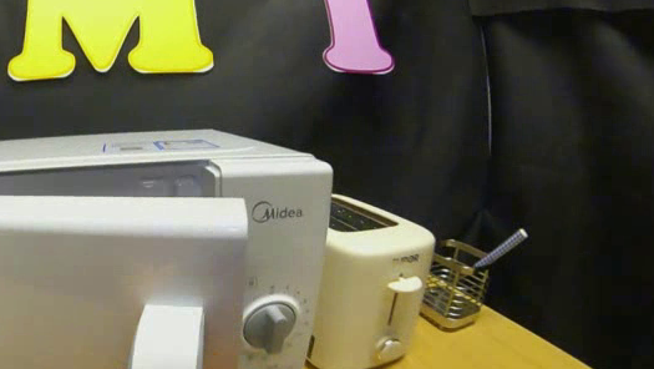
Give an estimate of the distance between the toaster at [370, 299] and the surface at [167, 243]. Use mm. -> 252 mm
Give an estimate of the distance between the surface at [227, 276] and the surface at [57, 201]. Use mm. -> 65 mm
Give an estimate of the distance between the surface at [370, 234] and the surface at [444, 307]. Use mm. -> 199 mm
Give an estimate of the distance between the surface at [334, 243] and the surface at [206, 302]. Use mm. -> 213 mm
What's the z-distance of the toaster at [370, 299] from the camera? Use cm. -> 33.1 cm
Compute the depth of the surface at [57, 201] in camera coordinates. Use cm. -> 11.0 cm
